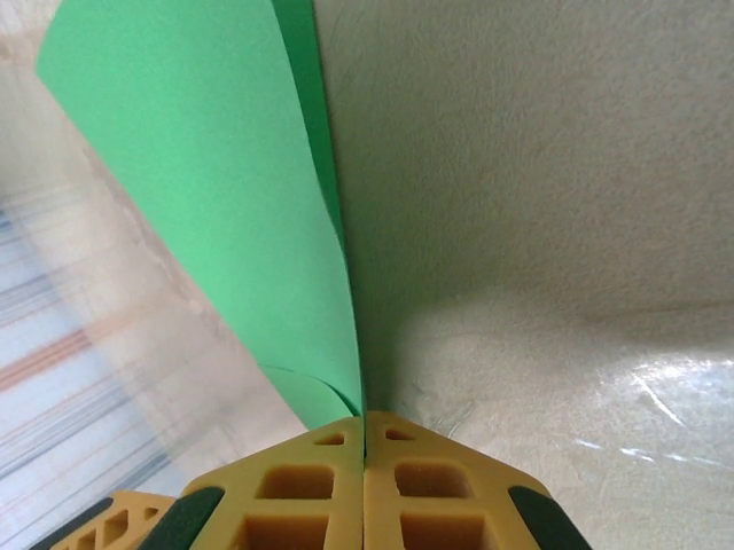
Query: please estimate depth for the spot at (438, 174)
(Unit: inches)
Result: About 3.8 in.
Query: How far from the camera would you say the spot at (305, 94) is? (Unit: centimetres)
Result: About 10.5 cm.
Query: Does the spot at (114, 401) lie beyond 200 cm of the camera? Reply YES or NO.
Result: NO.
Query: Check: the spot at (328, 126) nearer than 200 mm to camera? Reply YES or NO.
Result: YES.
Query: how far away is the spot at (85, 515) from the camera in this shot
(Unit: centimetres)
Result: About 16.8 cm.
